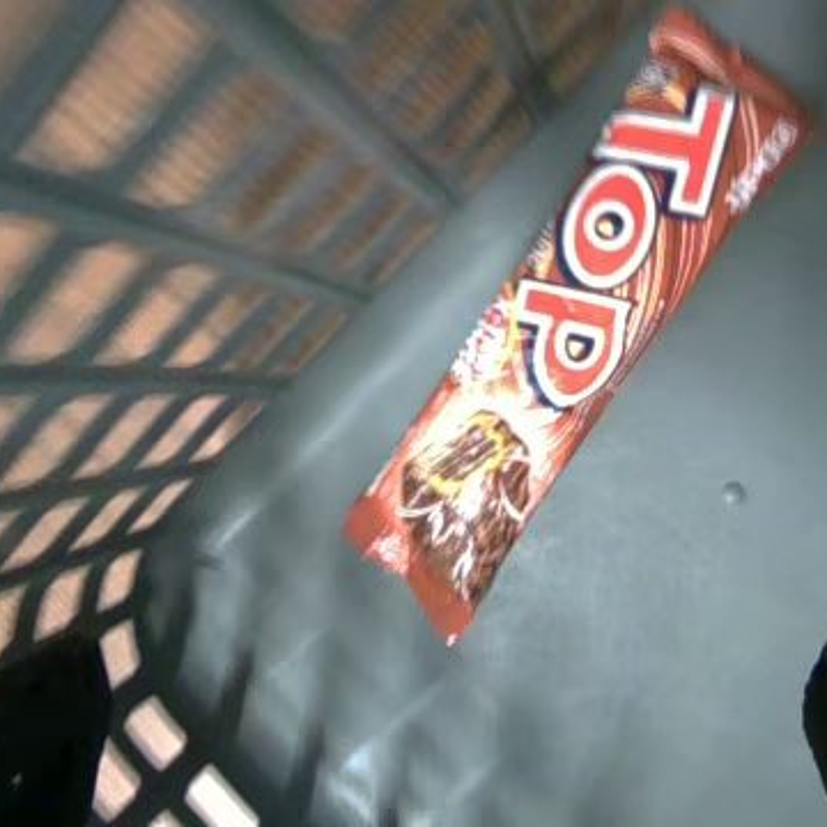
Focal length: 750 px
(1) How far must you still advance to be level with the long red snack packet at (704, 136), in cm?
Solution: 13.5
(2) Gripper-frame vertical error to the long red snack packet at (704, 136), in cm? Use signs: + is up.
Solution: 5.2
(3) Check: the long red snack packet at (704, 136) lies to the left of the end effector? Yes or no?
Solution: no
